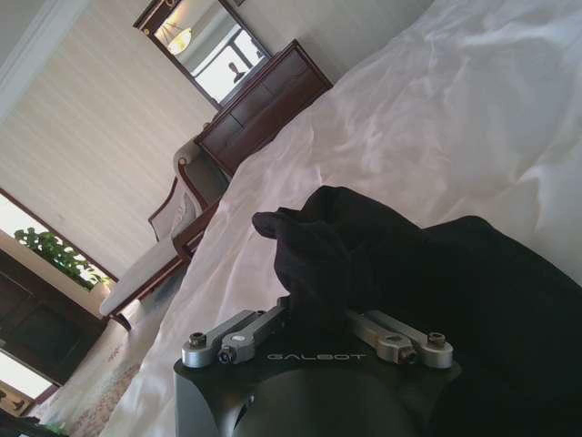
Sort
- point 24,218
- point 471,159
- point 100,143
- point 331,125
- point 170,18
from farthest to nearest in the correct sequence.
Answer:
point 24,218 > point 100,143 > point 170,18 > point 331,125 > point 471,159

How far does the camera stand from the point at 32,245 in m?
4.664

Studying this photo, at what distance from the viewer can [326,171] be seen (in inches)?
27.01

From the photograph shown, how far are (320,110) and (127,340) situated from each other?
117.76 inches

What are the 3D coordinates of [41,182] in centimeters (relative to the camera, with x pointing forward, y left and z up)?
(361.6, 250.7, 40.0)

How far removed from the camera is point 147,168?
355.8 centimetres

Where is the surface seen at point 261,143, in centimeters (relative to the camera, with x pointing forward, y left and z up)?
(296.9, 20.9, 65.0)

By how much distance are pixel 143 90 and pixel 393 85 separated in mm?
3018

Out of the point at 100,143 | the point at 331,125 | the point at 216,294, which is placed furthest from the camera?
the point at 100,143

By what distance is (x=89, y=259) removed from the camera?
3.979 m

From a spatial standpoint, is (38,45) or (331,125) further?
(38,45)

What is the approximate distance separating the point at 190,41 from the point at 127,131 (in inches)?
41.12

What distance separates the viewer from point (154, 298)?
3725mm

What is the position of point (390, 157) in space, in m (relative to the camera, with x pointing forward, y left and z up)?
(0.527, -0.154, 0.096)

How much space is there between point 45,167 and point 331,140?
3.739m

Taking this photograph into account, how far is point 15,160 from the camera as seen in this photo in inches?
138.73

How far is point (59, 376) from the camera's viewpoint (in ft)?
12.175

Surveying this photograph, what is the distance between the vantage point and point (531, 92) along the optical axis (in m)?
0.406

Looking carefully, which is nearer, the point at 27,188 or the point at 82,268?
the point at 27,188

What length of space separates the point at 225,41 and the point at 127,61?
0.900m

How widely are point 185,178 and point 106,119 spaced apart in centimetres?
120.9

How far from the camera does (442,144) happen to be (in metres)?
0.455

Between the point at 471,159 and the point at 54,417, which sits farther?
the point at 54,417
